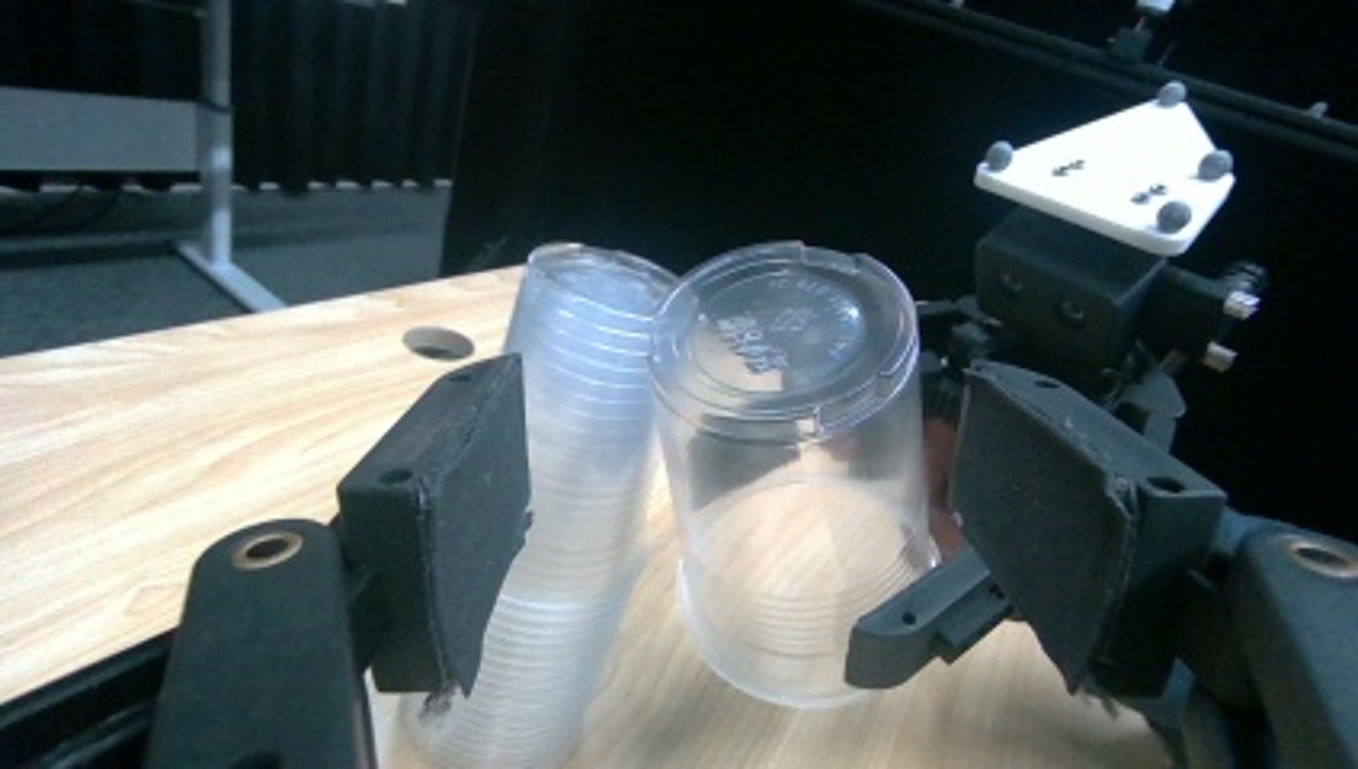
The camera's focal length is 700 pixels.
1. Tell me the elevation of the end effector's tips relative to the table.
roughly 7.7 inches
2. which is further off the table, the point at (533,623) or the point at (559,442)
the point at (559,442)
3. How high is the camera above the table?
roughly 9.7 inches
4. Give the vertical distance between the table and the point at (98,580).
roughly 0.0 inches
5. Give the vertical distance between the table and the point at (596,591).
roughly 3.5 inches
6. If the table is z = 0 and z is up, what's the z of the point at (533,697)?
roughly 1.9 inches
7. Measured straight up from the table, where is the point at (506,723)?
roughly 1.3 inches
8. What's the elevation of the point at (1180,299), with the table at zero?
roughly 8.9 inches
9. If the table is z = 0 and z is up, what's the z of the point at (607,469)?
roughly 5.3 inches
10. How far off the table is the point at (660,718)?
roughly 0.0 inches
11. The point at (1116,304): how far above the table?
roughly 8.7 inches
